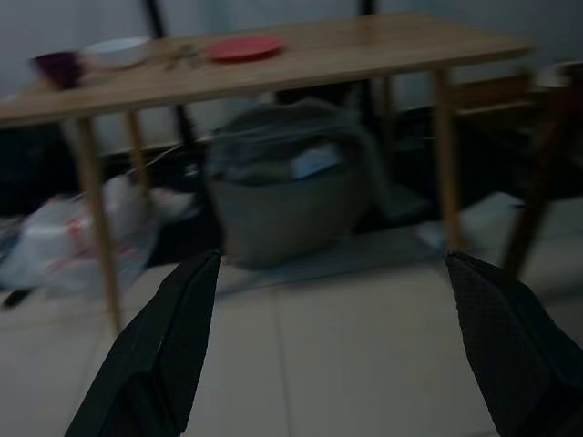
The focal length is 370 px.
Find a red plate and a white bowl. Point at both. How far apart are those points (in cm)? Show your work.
Red plate: pixel (244, 47), depth ≈ 86.5 cm
White bowl: pixel (117, 49), depth ≈ 84.2 cm
Difference across the image ≈ 29.0 cm
Depth difference = 86.5 - 84.2 = 2.3 cm
Straight-line distance = sqrt(difference across the image^2 + depth difference^2) = sqrt(29.0^2 + 2.3^2) = 29.1 cm
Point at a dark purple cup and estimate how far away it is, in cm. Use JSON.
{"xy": [57, 66], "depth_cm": 74.8}
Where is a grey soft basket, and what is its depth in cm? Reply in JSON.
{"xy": [291, 197], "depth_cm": 97.7}
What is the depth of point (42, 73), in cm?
75.8
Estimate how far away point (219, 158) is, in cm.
105.5
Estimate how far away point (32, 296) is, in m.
1.216
